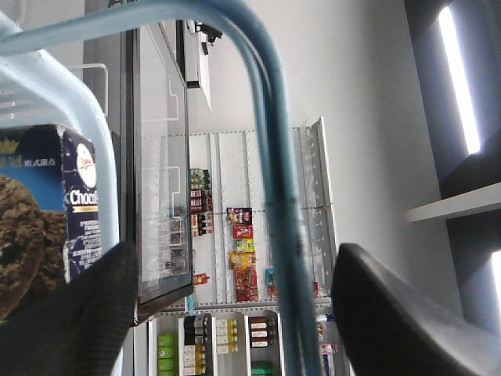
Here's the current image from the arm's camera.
Of the navy cookies seen at (47, 212) and the basket seen at (266, 157), which is nearer to your fingertips?
A) the navy cookies B) the basket
B)
